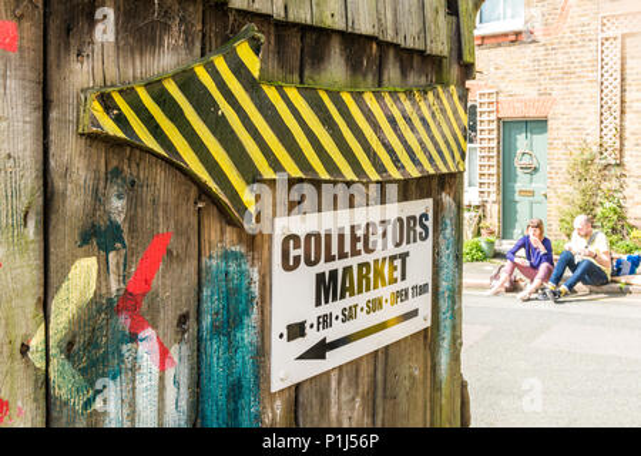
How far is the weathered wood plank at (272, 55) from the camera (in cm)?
228.1
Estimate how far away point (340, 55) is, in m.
2.58
